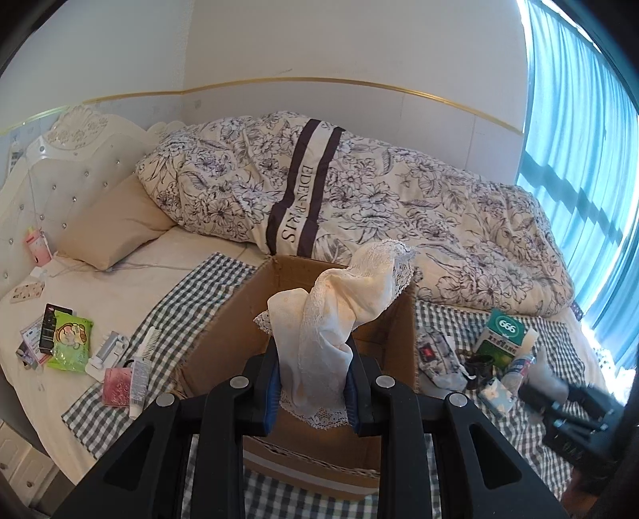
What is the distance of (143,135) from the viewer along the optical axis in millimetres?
921

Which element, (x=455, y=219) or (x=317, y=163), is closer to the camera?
(x=455, y=219)

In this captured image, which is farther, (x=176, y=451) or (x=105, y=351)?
(x=105, y=351)

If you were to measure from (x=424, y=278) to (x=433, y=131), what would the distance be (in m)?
0.925

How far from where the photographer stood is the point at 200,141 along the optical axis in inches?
28.32

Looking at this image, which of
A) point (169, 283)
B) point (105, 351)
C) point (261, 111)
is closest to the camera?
point (105, 351)

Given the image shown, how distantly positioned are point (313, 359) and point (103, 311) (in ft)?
1.874

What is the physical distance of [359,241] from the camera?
1.915 feet

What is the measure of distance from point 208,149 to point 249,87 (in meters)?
0.719

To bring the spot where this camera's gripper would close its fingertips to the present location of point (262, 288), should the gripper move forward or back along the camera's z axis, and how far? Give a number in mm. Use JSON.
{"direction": "forward", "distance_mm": 233}

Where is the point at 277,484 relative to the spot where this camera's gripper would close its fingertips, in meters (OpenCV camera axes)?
(-0.039, 0.227, 0.091)

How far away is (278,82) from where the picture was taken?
40.06 inches

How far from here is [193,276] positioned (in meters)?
0.529

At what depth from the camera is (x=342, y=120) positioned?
1.064 m

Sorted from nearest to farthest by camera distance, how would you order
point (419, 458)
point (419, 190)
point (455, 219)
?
point (419, 458) → point (455, 219) → point (419, 190)

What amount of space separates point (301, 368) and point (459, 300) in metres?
0.547

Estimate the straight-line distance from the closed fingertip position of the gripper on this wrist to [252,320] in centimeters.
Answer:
23.7

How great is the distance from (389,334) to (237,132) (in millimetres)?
815

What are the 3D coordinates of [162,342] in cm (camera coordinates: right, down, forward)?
(-26.5, 12.4, 37.6)

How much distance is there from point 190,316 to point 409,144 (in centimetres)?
119.8

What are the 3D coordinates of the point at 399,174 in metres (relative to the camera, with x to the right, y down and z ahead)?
(0.301, -0.332, 0.737)

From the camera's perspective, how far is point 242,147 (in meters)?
0.754

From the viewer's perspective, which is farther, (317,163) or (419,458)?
(317,163)

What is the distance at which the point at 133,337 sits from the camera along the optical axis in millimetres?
377

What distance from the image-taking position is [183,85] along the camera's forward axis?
109.7 cm

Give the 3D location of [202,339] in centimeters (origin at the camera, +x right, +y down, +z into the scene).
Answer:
(-11.3, 6.9, 23.7)

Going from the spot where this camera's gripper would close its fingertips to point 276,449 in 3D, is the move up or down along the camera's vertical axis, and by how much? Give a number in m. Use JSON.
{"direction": "down", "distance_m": 0.098}
